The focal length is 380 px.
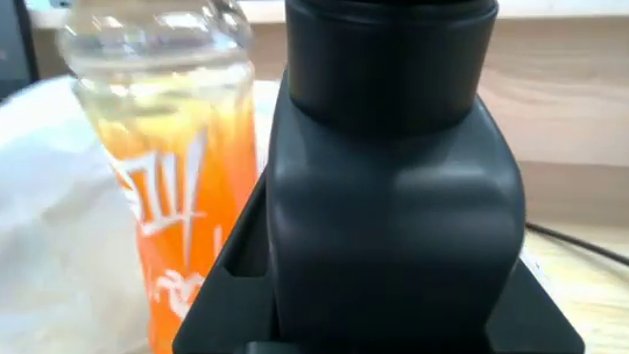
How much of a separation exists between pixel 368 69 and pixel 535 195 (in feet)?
1.238

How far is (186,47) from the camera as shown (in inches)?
4.91

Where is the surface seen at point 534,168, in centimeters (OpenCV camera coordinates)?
(24.0, -0.9, 40.9)

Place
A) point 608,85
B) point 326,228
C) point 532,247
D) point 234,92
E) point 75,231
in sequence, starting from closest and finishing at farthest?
point 326,228, point 234,92, point 75,231, point 532,247, point 608,85

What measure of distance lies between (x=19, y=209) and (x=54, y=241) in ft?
0.076

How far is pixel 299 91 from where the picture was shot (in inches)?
2.44

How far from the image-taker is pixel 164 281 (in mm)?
159

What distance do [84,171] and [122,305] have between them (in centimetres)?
7.7

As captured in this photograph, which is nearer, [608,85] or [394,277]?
[394,277]

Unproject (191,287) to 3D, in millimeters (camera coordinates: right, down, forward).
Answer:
(-49, 45, 157)

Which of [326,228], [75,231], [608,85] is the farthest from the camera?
[608,85]

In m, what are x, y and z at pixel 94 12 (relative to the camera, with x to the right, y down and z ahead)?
(-0.068, -0.051, 0.122)

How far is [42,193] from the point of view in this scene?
152mm

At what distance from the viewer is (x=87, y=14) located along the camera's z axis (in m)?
0.122

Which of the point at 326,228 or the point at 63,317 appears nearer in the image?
the point at 326,228

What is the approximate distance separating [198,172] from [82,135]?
2.27 inches

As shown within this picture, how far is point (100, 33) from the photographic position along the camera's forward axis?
121 mm

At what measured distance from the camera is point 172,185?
13.8 centimetres

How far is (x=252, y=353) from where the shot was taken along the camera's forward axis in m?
0.064

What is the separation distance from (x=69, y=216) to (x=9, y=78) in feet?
0.970

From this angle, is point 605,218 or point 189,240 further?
point 605,218

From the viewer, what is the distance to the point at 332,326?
0.063m

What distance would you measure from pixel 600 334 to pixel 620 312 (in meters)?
0.028
